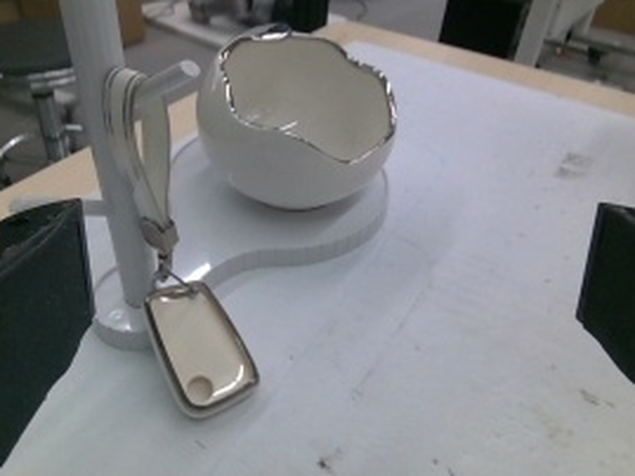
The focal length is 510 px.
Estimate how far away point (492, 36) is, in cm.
200.8
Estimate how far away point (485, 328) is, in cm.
29.8
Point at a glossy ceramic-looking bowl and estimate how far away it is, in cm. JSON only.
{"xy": [296, 104], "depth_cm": 38.5}
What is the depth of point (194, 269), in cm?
30.7
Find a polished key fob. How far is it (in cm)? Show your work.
Location: (211, 375)
Endpoints: (161, 363), (233, 328)
Apparent size = sqrt((233 - 161)^2 + (363 - 328)^2) = 80 px
Physical size ≈ 3.9 cm
Depth = focal length * physical size / apparent size = 510 * 3.9 / 80 = 24.9 cm
